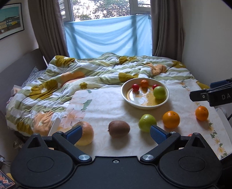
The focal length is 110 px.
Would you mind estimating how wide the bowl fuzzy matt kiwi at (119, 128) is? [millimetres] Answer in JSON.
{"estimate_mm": 62}
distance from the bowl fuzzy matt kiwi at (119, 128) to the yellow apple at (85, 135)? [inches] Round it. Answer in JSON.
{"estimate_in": 4}
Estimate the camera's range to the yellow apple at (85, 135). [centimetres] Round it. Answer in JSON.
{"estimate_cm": 26}
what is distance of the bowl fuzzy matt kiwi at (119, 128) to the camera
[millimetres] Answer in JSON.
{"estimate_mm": 290}
